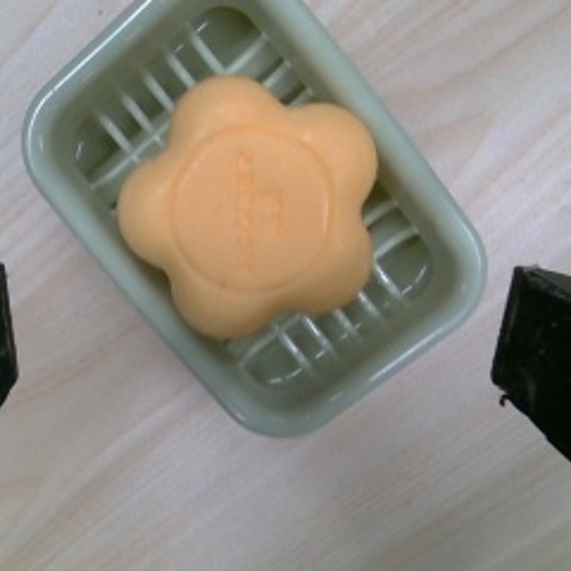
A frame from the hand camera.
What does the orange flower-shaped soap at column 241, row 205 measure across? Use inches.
Best guess: 2.3 inches.

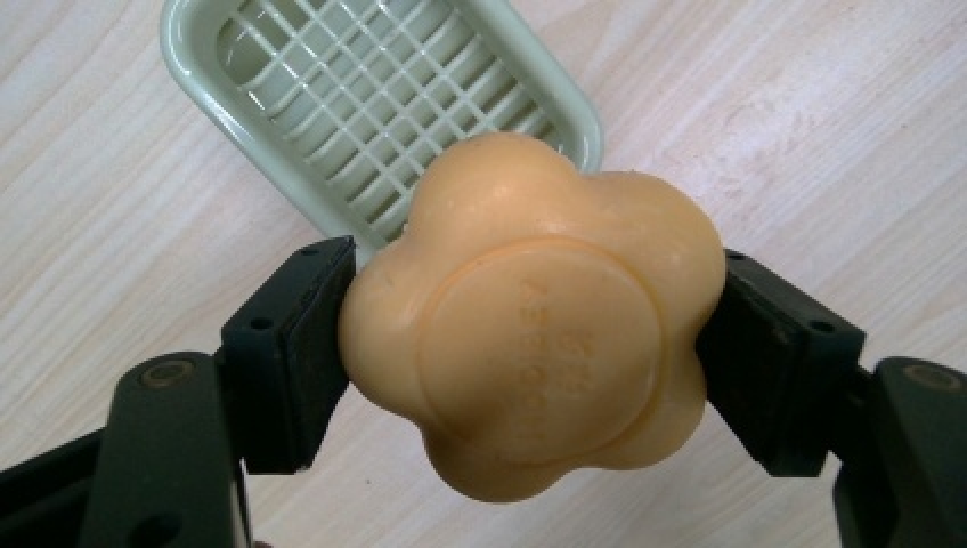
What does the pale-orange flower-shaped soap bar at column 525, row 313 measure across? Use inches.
Best guess: 2.5 inches.

